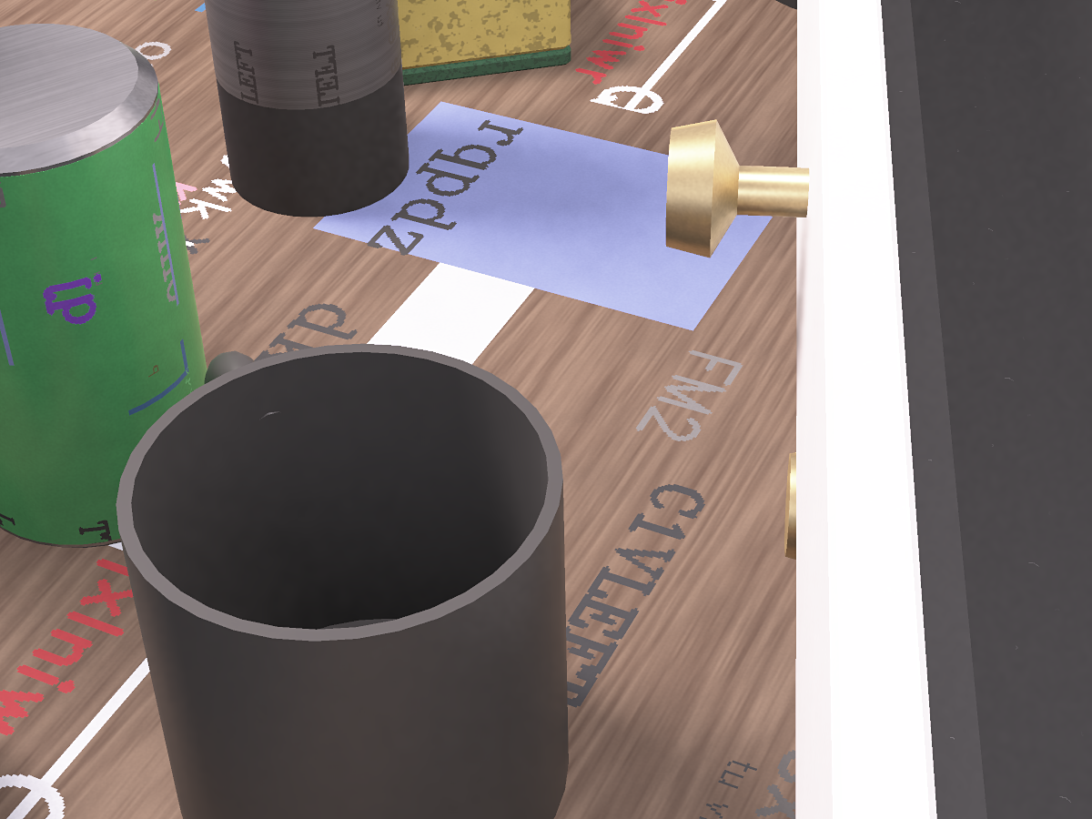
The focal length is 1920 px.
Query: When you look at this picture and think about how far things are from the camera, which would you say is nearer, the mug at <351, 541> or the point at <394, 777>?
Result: Closer: the point at <394, 777>
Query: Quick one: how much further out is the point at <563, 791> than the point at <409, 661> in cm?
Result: 7.4cm behind.
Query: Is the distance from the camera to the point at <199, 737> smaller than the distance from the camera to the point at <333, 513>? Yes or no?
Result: yes
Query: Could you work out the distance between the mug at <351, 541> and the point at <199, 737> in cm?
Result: Around 8.2cm, point to point.
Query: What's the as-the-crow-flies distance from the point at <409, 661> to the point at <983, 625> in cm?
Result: 10.6cm or so.
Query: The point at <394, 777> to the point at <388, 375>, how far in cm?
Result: approx 9.2cm
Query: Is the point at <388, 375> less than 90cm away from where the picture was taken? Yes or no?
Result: yes
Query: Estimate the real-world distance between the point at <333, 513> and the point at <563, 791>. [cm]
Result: Roughly 8.4cm.
